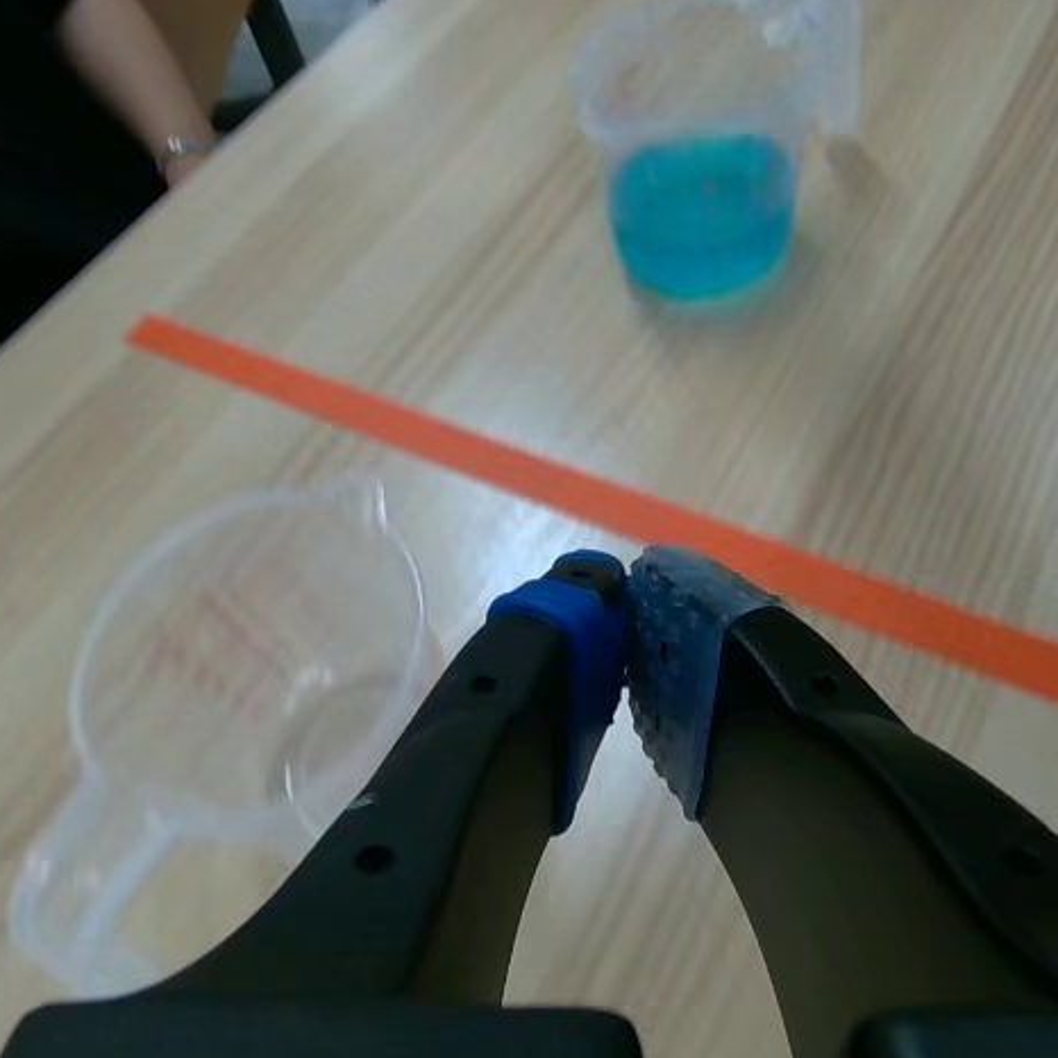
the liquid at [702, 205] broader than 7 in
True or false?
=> False.
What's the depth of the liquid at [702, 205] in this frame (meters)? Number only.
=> 0.343
